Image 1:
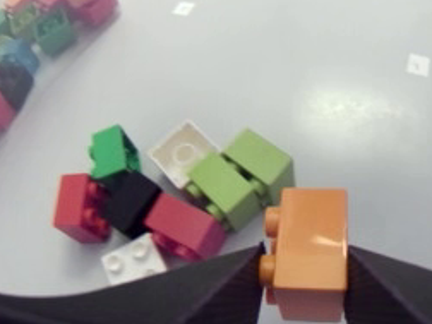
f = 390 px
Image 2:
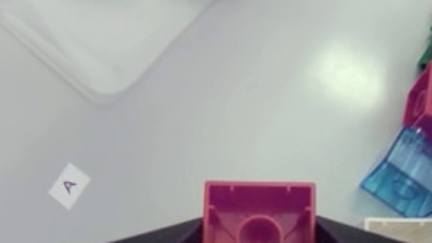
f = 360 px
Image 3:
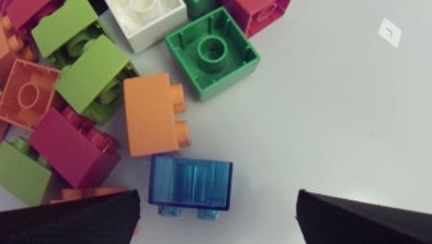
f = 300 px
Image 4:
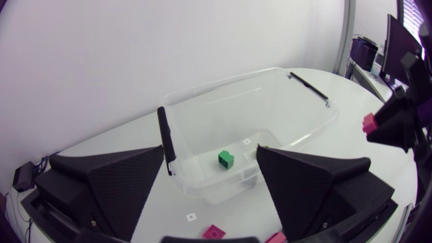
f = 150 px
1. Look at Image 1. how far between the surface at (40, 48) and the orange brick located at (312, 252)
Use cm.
26.6 centimeters.
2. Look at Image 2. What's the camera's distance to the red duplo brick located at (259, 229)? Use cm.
10.0 centimeters.
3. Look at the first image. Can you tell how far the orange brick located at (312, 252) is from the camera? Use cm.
10.2 centimeters.
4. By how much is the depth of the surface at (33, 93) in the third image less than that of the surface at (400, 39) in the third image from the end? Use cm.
5.5 centimeters.
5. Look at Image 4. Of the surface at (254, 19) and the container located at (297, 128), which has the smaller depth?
The container located at (297, 128).
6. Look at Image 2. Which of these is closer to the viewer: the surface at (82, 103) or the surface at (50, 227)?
The surface at (50, 227).
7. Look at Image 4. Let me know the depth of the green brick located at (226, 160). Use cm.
31.9 centimeters.
